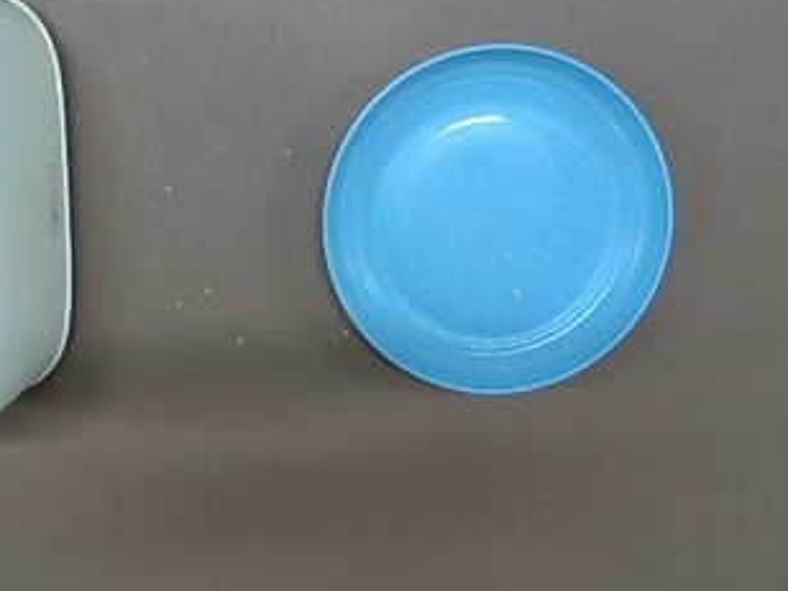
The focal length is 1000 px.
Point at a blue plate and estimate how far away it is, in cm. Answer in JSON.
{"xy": [500, 218], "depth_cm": 57.7}
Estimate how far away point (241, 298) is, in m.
0.591
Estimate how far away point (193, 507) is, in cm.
61.2
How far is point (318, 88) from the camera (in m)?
0.571
